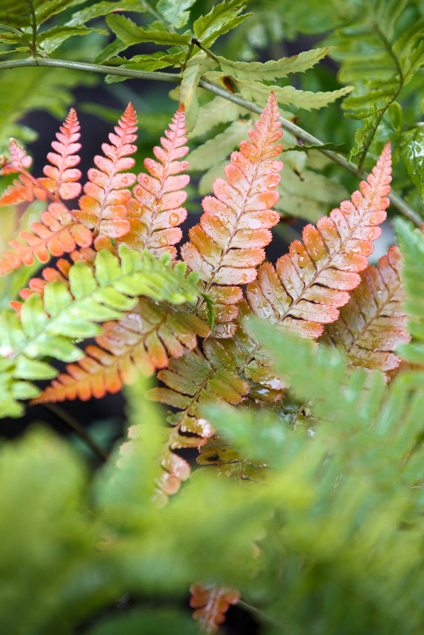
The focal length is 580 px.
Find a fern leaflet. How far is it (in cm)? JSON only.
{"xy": [160, 193], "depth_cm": 24.6}
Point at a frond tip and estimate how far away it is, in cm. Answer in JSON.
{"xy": [323, 260], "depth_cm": 24.6}
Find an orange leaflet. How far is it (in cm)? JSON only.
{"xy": [238, 214], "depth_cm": 24.2}
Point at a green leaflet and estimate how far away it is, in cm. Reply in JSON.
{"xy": [290, 94], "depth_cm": 26.3}
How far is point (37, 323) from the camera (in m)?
0.22
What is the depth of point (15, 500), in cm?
15.1
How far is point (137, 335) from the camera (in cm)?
22.6
